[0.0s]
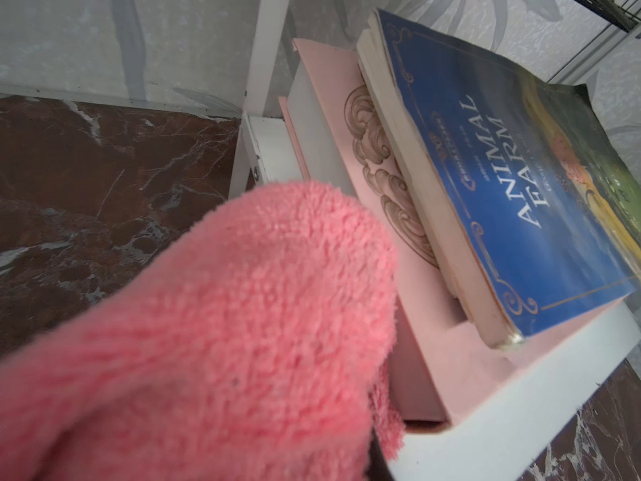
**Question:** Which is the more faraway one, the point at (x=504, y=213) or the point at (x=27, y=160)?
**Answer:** Farther: the point at (x=27, y=160)

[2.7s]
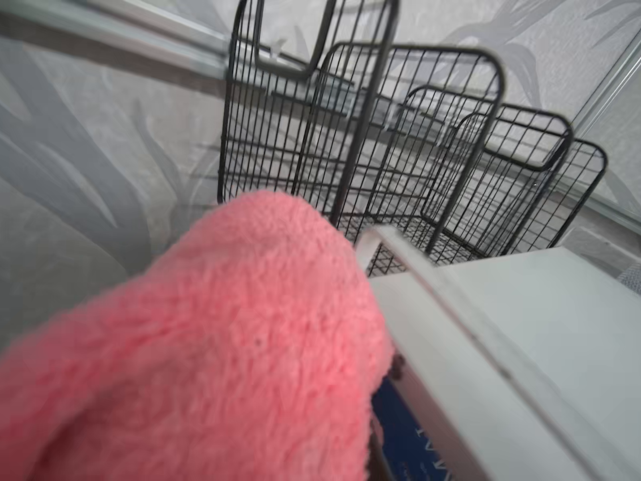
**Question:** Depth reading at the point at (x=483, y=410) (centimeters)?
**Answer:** About 8.0 cm from the camera.

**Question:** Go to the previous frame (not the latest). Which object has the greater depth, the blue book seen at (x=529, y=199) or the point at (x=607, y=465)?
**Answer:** I think the point at (x=607, y=465).

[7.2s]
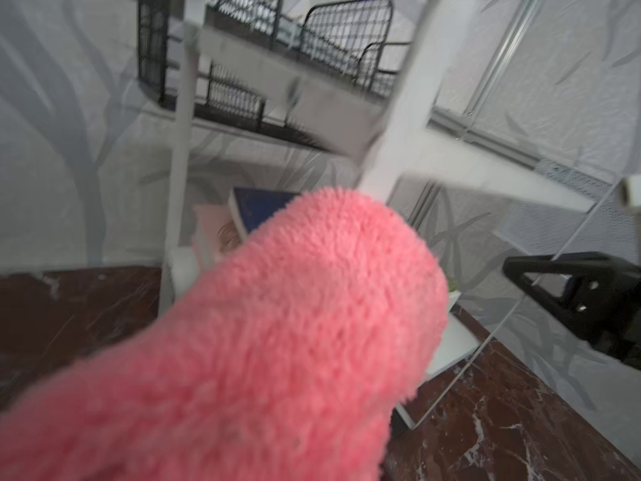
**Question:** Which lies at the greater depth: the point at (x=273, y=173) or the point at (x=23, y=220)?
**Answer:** The point at (x=273, y=173) is the more distant one.

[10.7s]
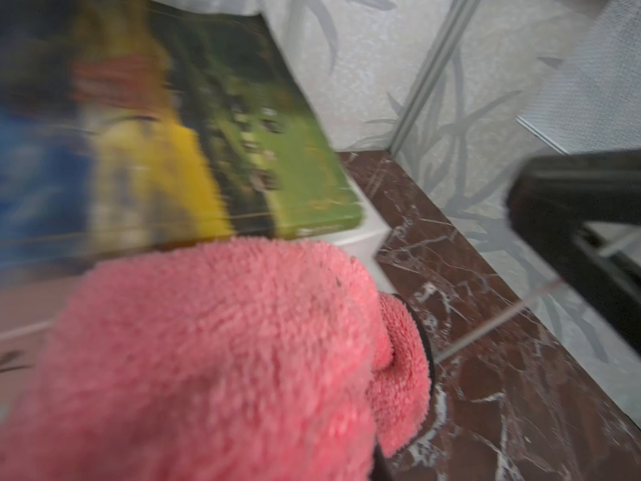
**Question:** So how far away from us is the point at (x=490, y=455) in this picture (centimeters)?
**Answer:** 29.3 cm.

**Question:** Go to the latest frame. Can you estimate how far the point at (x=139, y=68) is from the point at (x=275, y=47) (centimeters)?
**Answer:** Close to 7.6 cm.

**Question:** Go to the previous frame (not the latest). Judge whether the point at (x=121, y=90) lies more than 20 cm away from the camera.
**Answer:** Yes.

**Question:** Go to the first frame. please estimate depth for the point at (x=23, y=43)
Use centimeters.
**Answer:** About 27.7 cm.

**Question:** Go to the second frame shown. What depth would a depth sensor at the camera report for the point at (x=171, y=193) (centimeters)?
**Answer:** The depth is 29.8 cm.

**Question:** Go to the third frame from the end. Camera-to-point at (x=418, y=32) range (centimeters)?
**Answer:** 31.7 cm.

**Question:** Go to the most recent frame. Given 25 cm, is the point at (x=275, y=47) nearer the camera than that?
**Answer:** Yes.

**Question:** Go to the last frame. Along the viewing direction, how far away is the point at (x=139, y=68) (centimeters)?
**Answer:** I'd say 11.5 cm.

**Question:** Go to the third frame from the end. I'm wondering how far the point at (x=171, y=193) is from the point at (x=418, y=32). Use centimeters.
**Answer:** ~33.5 cm

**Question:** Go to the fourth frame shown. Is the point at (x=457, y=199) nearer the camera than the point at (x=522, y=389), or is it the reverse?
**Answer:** The point at (x=522, y=389), by the look of it.

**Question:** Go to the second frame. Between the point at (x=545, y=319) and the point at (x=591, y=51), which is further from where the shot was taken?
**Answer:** The point at (x=591, y=51) is further away.

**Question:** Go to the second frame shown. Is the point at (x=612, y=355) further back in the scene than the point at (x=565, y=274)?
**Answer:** No.

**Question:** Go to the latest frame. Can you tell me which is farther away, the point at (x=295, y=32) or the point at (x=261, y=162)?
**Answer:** The farther one is the point at (x=295, y=32).

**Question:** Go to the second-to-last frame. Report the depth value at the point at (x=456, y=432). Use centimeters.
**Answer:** Around 41.0 cm.

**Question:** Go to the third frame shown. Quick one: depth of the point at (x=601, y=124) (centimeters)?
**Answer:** The camera is 55.4 cm from the point at (x=601, y=124).

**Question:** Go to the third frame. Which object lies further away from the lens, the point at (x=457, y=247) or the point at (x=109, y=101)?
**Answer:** The point at (x=457, y=247) is further.

